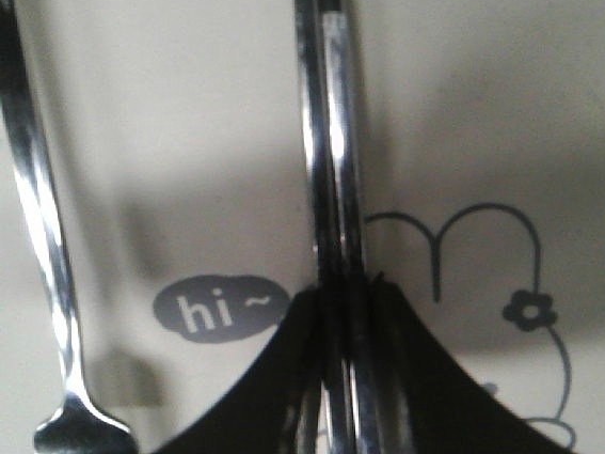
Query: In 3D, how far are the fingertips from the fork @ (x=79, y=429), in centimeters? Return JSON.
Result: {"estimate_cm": 6.4}
